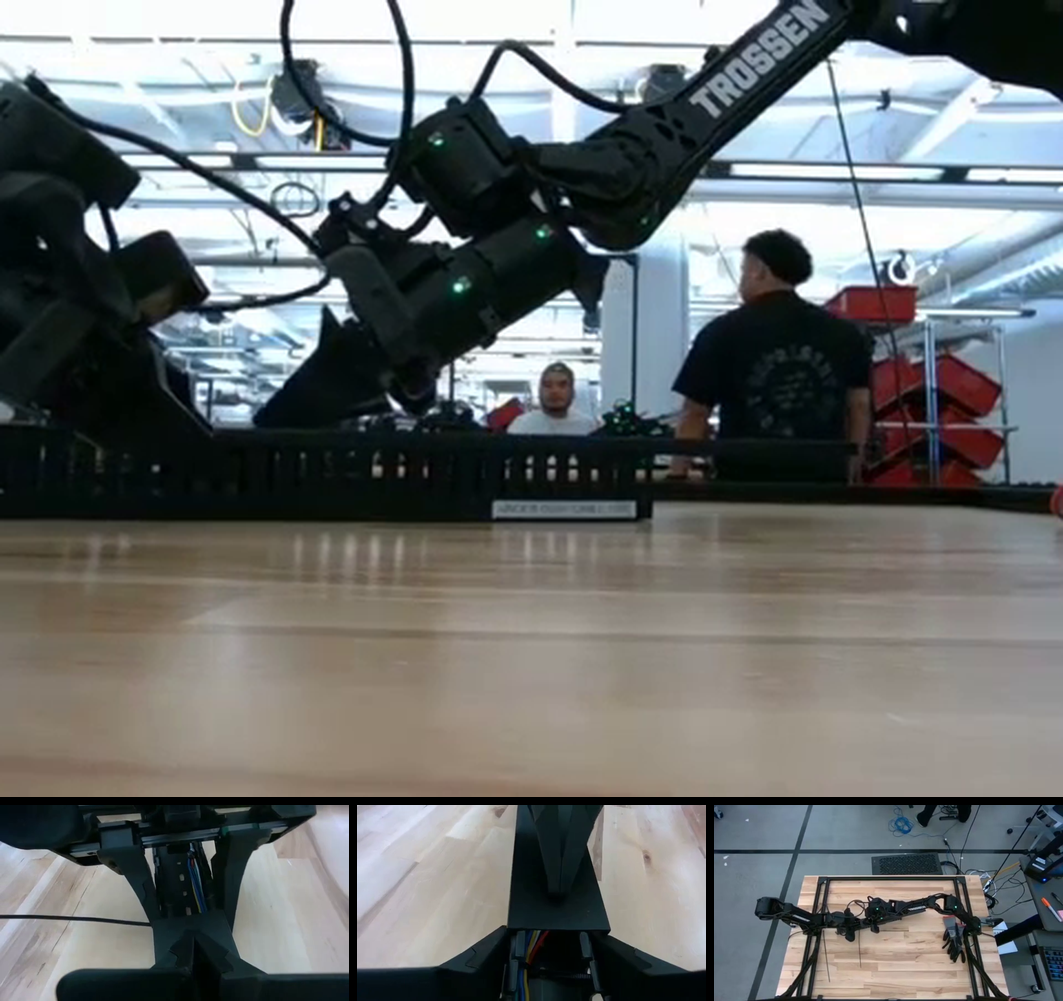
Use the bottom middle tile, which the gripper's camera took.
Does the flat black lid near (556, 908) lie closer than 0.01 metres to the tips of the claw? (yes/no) No.
